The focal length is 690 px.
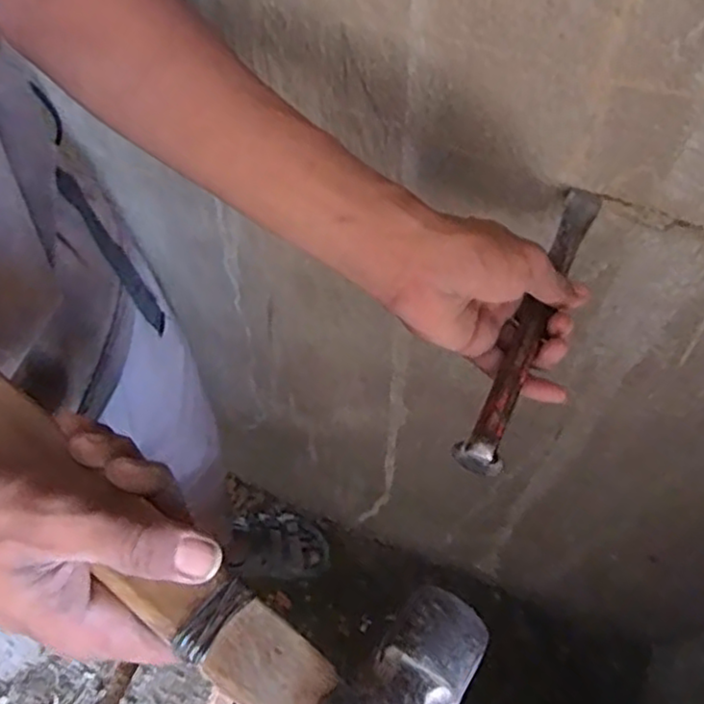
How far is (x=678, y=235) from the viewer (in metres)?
0.450

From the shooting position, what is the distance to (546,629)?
48.04 inches

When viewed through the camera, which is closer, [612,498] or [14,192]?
[14,192]

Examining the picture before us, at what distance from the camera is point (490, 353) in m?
0.398

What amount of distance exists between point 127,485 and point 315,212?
16.6 centimetres

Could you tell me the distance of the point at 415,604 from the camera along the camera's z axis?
264mm

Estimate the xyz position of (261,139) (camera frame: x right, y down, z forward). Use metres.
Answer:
(-0.047, -0.110, 0.357)

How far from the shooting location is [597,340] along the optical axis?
0.572m

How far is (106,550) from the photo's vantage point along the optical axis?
0.244 meters

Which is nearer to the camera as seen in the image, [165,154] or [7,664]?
[7,664]

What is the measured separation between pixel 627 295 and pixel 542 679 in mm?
921

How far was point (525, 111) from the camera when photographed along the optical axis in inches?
16.55

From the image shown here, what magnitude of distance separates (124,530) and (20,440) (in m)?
0.075

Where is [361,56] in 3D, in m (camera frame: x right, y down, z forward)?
(0.006, -0.189, 0.439)

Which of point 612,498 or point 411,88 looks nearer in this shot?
point 411,88

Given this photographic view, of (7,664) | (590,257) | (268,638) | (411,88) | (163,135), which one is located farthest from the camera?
(590,257)

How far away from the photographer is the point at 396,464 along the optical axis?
3.179 ft

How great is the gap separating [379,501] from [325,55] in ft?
2.666

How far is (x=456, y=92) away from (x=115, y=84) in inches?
7.99

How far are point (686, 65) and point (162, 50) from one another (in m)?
0.272

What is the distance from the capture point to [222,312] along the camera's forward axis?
824mm

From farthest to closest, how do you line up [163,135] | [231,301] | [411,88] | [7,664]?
[231,301] → [411,88] → [163,135] → [7,664]

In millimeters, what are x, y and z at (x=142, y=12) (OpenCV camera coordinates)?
(-106, -171, 347)
